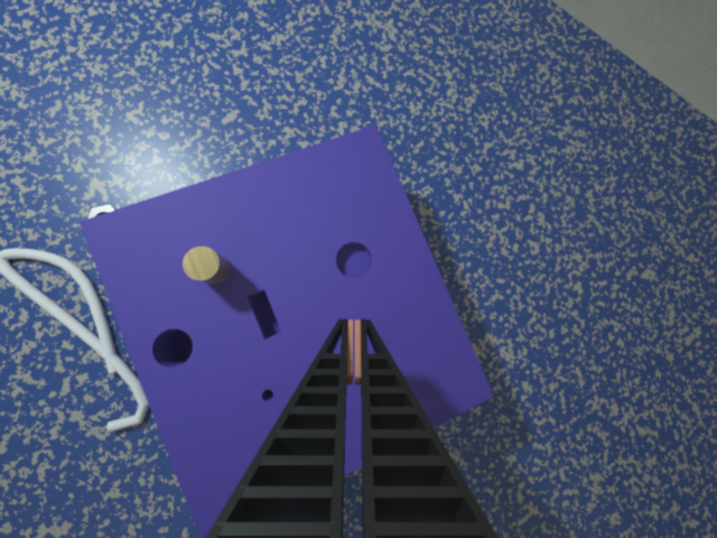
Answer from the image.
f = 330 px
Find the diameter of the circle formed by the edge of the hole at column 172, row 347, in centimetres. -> 2.0
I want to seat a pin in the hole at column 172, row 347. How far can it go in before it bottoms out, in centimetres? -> 3.2
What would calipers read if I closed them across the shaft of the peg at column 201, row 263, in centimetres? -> 1.7
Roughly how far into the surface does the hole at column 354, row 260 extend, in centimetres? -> 0.7
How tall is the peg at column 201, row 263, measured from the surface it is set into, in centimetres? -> 2.3
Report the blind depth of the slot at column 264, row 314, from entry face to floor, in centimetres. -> 1.5
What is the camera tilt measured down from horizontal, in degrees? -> 79
